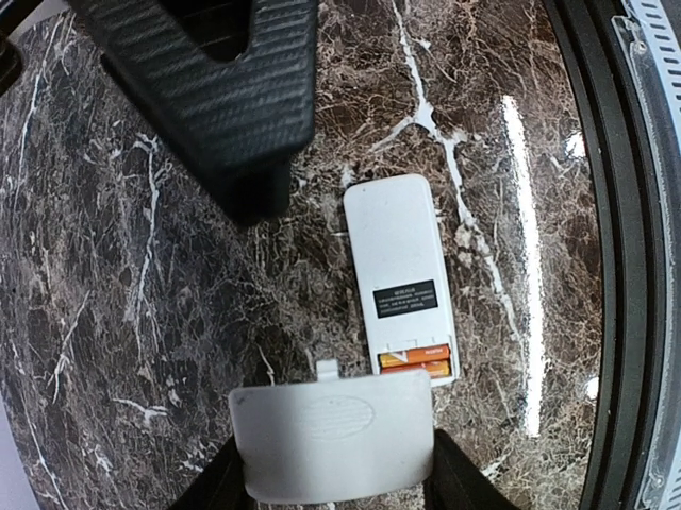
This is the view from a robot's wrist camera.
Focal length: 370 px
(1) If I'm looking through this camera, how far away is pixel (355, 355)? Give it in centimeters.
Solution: 23.7
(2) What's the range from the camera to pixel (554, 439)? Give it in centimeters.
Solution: 20.4
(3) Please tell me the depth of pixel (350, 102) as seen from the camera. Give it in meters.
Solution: 0.237
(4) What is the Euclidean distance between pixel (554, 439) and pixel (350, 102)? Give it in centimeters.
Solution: 28.0
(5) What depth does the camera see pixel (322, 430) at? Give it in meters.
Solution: 0.079
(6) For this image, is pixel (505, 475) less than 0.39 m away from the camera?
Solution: yes
